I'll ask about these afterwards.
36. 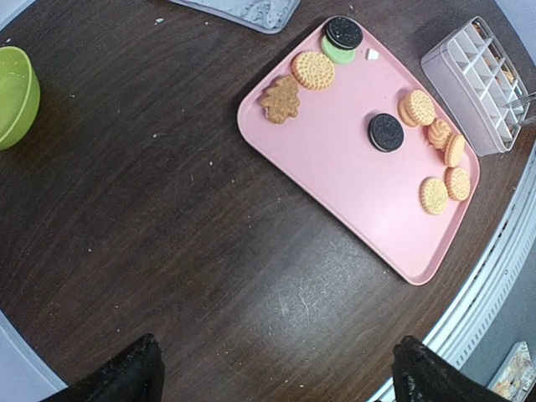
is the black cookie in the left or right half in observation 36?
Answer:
right
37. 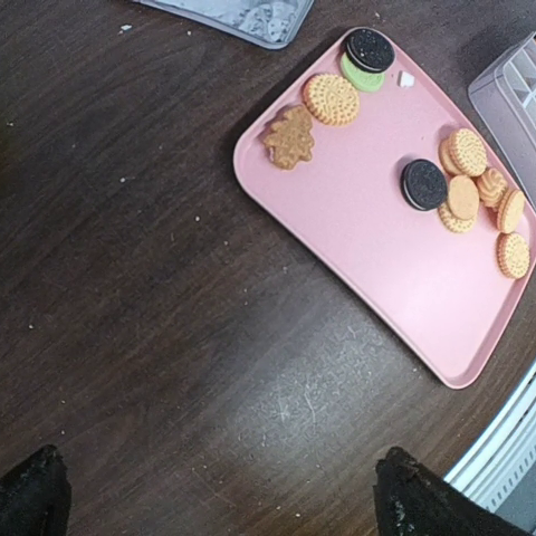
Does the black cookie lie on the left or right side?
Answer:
right
